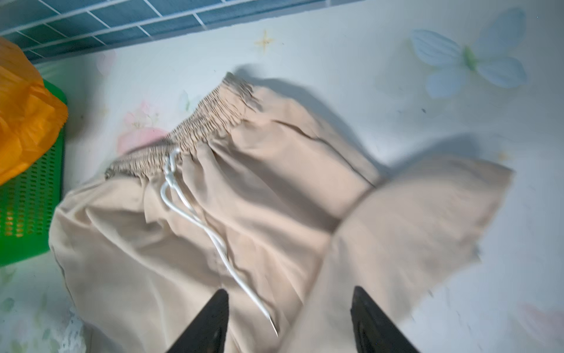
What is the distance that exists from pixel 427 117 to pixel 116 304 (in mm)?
487

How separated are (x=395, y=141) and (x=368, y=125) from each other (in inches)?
1.39

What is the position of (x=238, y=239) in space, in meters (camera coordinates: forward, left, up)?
(0.273, 0.065, -0.073)

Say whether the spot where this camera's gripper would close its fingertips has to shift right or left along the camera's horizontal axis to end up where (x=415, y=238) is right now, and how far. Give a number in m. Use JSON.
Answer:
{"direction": "right", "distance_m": 0.121}

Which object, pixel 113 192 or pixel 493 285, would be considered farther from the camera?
pixel 113 192

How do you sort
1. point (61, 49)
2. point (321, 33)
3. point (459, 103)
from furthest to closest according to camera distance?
point (61, 49)
point (321, 33)
point (459, 103)

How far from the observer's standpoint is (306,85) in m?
0.268

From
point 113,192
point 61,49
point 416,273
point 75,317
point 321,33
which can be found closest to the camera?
point 416,273

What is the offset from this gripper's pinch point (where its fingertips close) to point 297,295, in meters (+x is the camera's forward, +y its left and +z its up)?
(0.151, -0.015, -0.079)

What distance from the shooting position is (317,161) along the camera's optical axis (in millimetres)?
251

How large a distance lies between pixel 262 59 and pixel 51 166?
0.432 metres

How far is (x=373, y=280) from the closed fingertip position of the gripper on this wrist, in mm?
130

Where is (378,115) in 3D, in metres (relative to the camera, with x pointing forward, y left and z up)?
(0.238, -0.111, 0.076)

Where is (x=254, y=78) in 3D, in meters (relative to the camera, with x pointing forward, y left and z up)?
(0.292, 0.046, 0.143)

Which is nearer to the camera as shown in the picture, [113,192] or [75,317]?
[113,192]

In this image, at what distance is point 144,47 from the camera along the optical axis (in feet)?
1.192

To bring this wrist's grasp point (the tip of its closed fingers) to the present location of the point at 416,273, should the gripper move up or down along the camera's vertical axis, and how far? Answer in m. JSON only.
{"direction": "down", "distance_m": 0.027}

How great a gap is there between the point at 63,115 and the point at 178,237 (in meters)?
0.296

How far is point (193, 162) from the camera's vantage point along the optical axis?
28.2 cm

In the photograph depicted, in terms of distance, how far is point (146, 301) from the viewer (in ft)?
0.957

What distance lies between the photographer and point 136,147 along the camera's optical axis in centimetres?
34.3

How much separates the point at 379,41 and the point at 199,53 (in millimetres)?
274

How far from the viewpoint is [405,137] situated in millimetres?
228

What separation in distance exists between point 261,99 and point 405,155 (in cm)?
19.2

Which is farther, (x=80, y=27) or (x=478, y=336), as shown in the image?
(x=80, y=27)

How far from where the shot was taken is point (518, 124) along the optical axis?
201 millimetres

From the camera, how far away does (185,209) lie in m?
0.279
